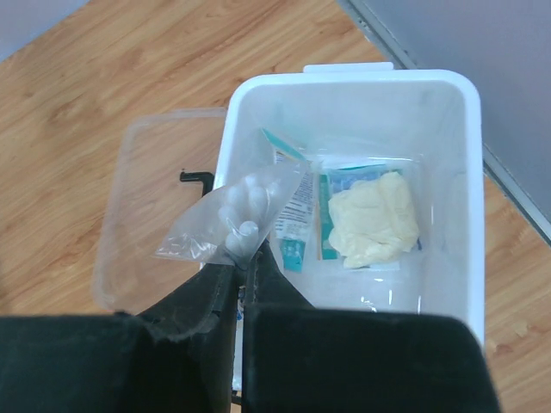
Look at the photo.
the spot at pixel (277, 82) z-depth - 26.8 cm
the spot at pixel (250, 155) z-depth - 28.7 cm
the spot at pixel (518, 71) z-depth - 29.0 cm
